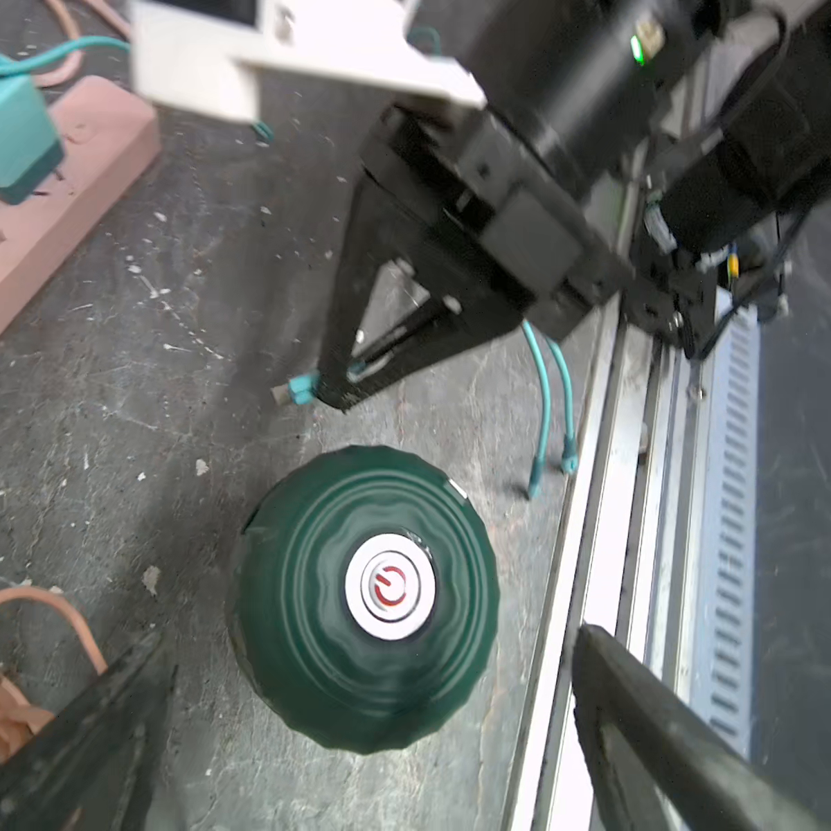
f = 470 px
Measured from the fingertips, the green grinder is 3 cm away.
